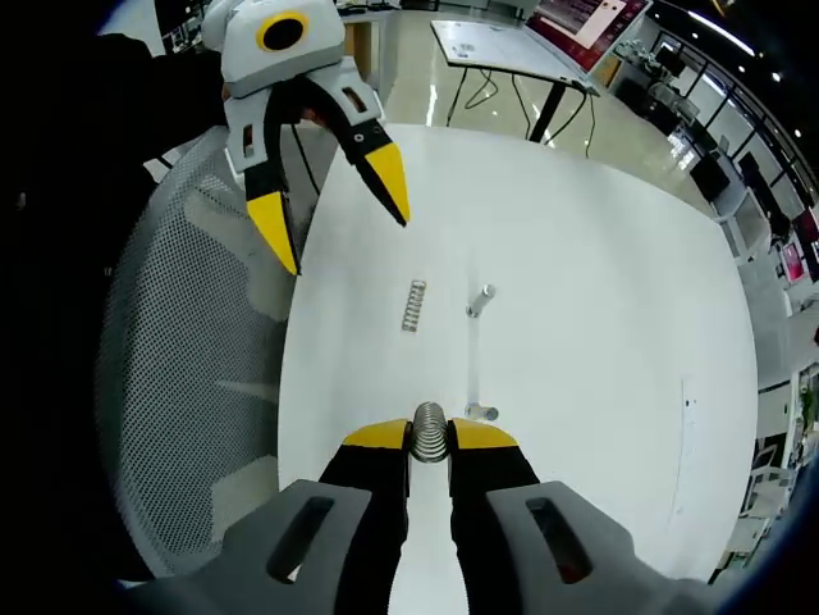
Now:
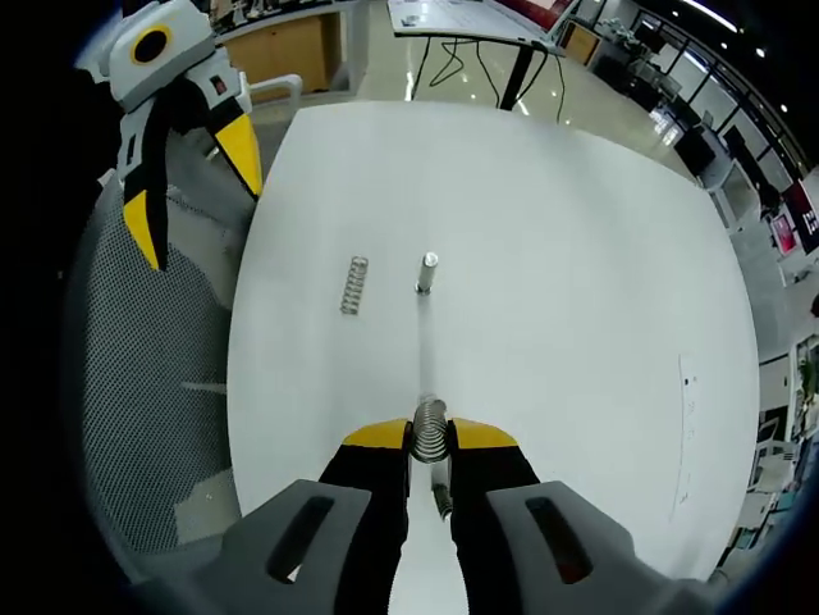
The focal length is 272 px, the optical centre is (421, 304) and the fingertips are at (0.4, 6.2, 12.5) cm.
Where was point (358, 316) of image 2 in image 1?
[416, 334]
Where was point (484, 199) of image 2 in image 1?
[526, 232]
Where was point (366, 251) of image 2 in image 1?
[425, 274]
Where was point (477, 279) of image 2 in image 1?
[519, 305]
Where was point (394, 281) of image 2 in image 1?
[449, 303]
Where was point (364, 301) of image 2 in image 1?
[421, 320]
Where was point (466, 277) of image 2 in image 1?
[510, 303]
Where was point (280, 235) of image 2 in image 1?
[341, 252]
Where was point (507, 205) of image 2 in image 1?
[545, 239]
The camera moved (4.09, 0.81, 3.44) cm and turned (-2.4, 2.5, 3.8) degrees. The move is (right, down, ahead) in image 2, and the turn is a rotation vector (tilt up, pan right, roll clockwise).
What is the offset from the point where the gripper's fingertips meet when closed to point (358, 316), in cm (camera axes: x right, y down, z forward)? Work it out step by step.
Match in image 1: (416, 334)
Lens distortion: small
Corrected for the turn = (416, 334) rotated by (2.4, -2.5, -3.8) degrees = (406, 323)
Parallax in x = 406 − 358 = 48 px
Pixels from centre = 406 − 421 = -15 px
Depth = (focal length × move right − pixels from centre × move ahead) ÷ parallax = (272 × 4.09 − (-15) × 3.44) ÷ 48 = (1112.48 − (-51.6)) ÷ 48 = 1164.08 ÷ 48 = 24.3 cm
Right of the camera = (x − centre x) × depth ÷ focal length = (358 − 421) × 24.3 ÷ 272 = -5.6 cm
Down from the camera = (y − centre y) × depth ÷ focal length = (316 − 304) × 24.3 ÷ 272 = 1.1 cm
From the fingertips = (right, down, depth) − fingertips = (-5.6, 1.1, 24.3) − (0.4, 6.2, 12.5) = (-6.0, -5.1, 11.8) cm
Between the fingers? no
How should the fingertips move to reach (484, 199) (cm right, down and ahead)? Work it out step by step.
Match in image 1: (526, 232)
Lens distortion: too large to triangulate
Depth ≈ 29.3 cm
Right of the camera ≈ 7.3 cm
Down from the camera ≈ -12.2 cm
From the fingertips = (right, down, depth) − fingertips = (7.3, -12.2, 29.3) − (0.4, 6.2, 12.5) = (6.9, -18.4, 16.8) cm
Between the fingers? no
